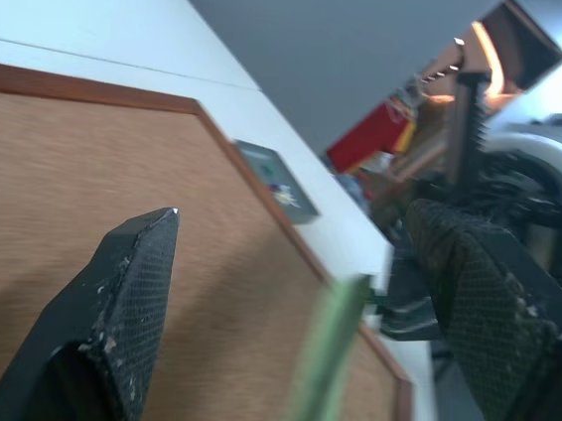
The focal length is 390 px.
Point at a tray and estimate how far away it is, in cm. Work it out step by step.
Position in the image: (279, 181)
Opposite edges: (251, 143), (310, 221)
Apparent size = √((310 - 251)² + (221 - 143)²) = 98 px
True size ≈ 10.1 cm
Distance from the camera = focal length × true size / apparent size = 390 × 10.1 / 98 = 40.2 cm
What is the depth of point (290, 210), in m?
0.37
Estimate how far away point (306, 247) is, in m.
0.32
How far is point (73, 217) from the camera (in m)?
0.16
